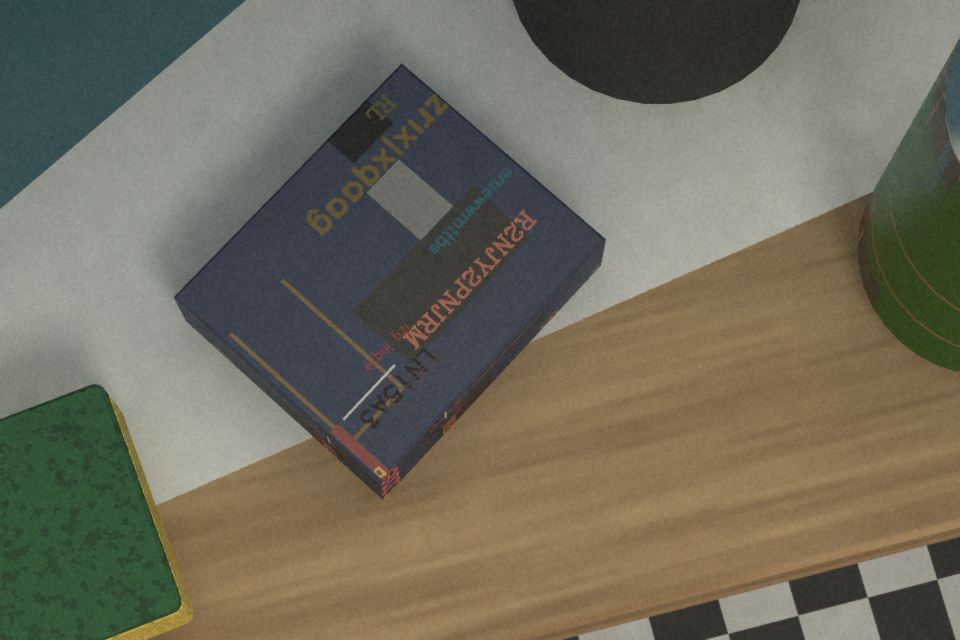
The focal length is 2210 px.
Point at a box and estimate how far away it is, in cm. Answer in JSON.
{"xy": [391, 279], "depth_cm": 55.7}
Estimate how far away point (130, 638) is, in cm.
54.8
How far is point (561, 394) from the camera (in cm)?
57.7
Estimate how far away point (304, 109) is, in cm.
59.6
